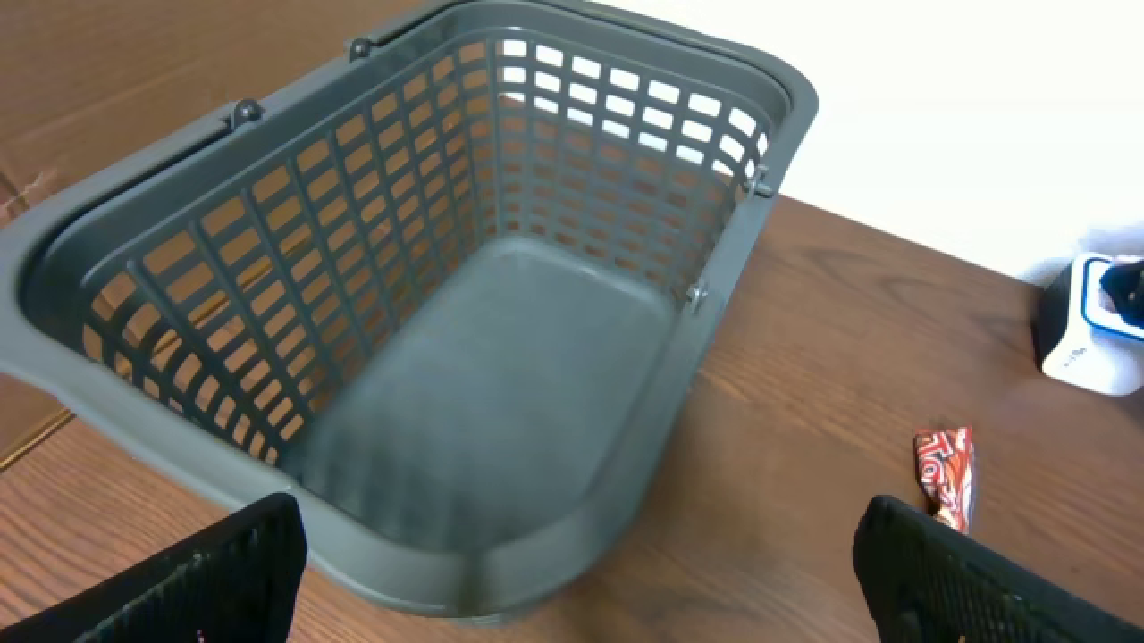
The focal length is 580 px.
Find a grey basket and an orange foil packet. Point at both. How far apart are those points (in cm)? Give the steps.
Grey basket: pixel (370, 300), depth ≈ 50.6 cm
Orange foil packet: pixel (942, 445), depth ≈ 50.4 cm
Offset in the image plane ≈ 51.6 cm
Depth offset = 50.6 − 50.4 = 0.2 cm
Straight-line distance = √(offset in the image plane² + depth offset²) = √(51.6² + 0.2²) = 51.6 cm
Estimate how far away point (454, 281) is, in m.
0.598
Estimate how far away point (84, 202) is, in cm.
27.6
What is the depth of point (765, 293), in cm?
64.8
